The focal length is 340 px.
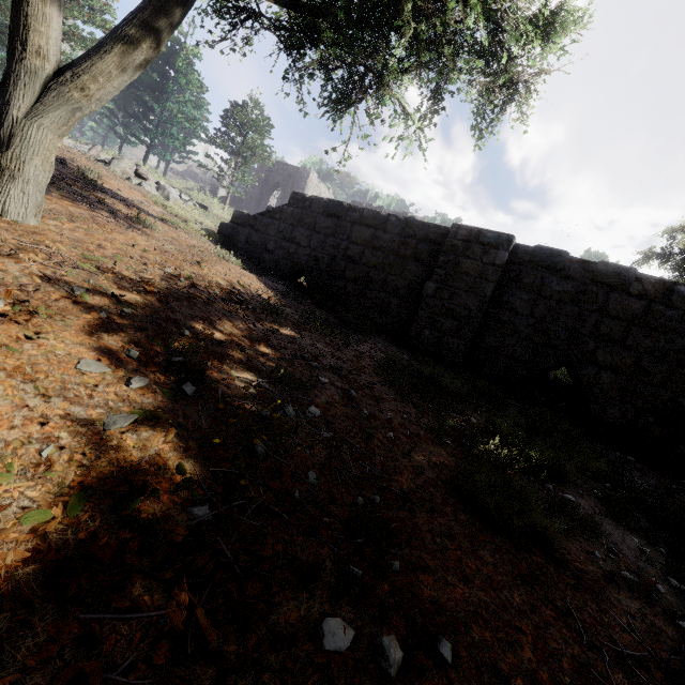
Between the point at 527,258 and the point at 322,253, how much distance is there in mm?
4870

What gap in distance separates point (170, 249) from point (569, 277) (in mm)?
7283

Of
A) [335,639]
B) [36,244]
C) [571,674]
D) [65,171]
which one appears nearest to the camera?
[335,639]

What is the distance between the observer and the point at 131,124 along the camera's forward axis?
1292 inches

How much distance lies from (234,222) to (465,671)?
11.0 m

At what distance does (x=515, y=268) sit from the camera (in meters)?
7.22

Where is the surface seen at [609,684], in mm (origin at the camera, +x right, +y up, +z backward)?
(1253, -1604, -1606)

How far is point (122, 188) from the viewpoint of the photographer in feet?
28.5

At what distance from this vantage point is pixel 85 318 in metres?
2.40

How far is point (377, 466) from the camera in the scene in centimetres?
262

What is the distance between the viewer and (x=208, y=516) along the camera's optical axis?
1.50 meters

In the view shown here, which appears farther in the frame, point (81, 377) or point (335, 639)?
point (81, 377)

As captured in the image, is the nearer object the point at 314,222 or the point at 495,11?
the point at 495,11

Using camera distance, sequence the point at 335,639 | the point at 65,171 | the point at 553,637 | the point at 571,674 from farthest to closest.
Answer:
the point at 65,171, the point at 553,637, the point at 571,674, the point at 335,639

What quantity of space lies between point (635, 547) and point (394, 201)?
72762 mm

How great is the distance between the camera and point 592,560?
101 inches

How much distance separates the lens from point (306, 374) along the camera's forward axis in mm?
3729

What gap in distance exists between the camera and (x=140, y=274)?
3.74 m

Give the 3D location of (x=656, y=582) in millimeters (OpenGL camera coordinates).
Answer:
(2357, -1803, -2570)

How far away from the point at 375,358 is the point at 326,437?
3.06 meters

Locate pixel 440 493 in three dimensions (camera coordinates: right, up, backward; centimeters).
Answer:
(74, -114, -259)

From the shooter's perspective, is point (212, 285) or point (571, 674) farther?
point (212, 285)

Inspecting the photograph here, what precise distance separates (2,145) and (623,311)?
9.13m
